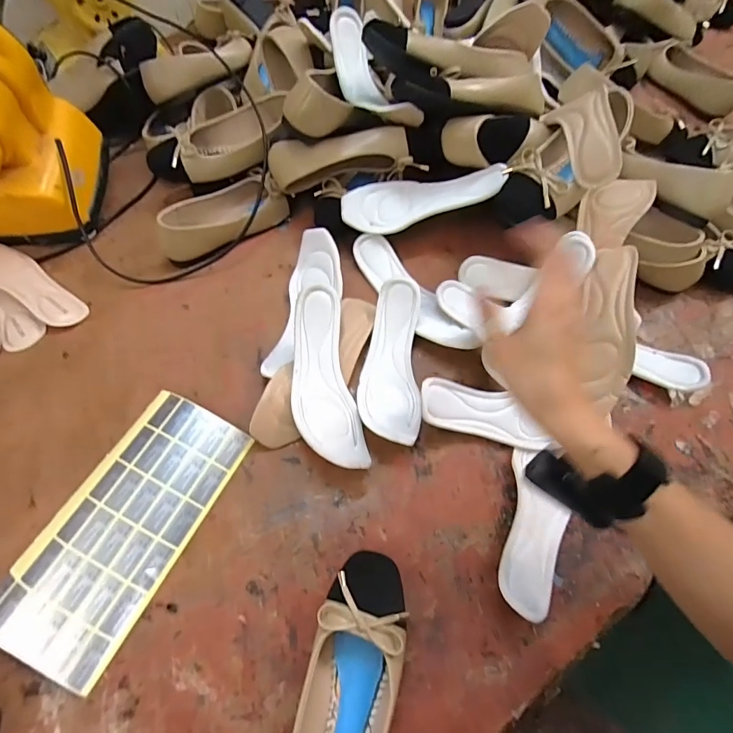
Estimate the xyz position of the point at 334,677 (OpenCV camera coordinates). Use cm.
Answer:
(-2.7, 26.8, 36.8)

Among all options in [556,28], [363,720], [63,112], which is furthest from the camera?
[556,28]

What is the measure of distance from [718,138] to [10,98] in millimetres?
957

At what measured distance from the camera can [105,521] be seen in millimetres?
406

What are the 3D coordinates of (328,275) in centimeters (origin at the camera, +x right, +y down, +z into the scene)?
(-4.9, -11.6, 54.3)

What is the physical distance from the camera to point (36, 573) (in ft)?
1.28

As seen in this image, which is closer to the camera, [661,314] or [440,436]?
[440,436]

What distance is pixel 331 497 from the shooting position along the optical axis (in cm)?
44.1

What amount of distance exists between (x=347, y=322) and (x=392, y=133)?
10.14 inches

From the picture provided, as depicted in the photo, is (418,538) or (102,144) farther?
(102,144)

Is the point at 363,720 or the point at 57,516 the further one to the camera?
the point at 57,516

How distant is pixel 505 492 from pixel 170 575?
1.119 feet

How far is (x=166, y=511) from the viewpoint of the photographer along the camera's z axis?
41.8 centimetres

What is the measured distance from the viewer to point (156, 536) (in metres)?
0.41

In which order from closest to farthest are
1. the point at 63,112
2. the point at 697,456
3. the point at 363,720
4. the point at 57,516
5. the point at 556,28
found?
the point at 363,720 → the point at 57,516 → the point at 697,456 → the point at 63,112 → the point at 556,28

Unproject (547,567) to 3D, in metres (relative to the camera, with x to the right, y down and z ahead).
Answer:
(0.171, 0.190, 0.404)

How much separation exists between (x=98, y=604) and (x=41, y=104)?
59.0 centimetres

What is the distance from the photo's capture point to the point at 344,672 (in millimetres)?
370

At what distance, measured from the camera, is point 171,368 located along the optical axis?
49.9cm

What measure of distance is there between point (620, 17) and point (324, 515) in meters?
1.01

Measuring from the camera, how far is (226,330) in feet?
1.72

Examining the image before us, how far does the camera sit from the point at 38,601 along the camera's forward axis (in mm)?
380

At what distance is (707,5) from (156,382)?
1328mm
